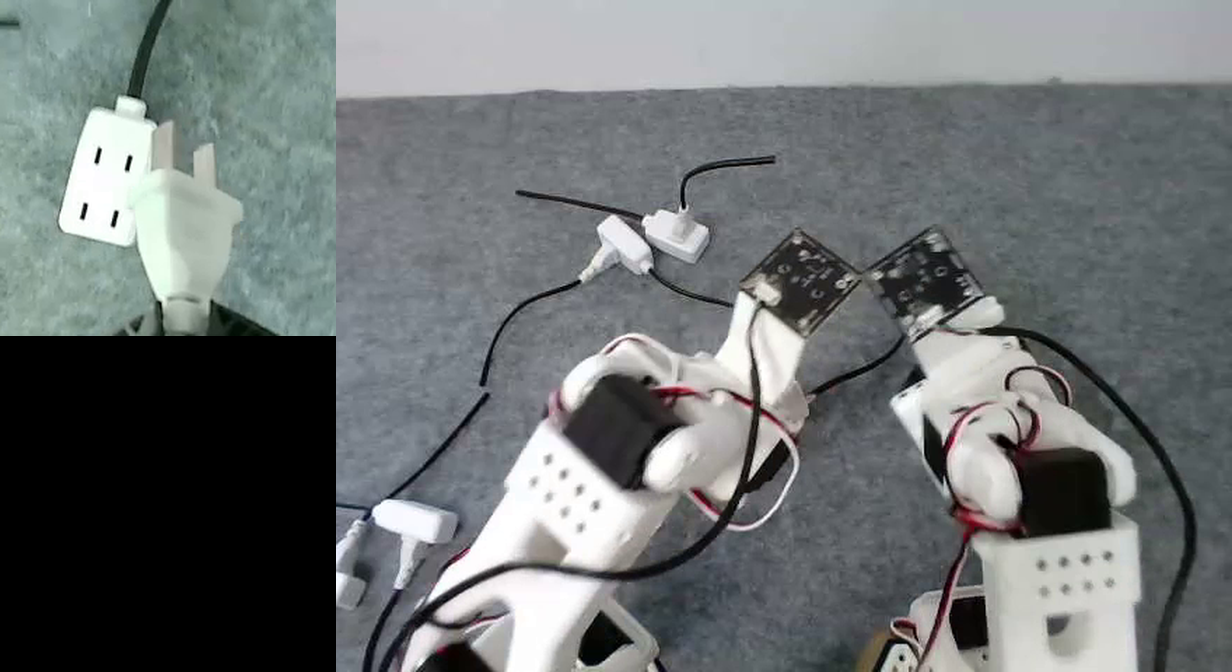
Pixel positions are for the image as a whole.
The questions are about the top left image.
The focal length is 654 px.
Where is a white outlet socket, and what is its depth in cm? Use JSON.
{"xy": [107, 172], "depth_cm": 25.2}
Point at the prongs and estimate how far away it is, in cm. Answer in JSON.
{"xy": [205, 166], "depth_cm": 16.4}
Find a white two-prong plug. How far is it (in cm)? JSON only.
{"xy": [185, 231], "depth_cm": 14.0}
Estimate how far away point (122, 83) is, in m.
0.27
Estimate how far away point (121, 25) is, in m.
0.27
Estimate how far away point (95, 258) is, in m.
0.27
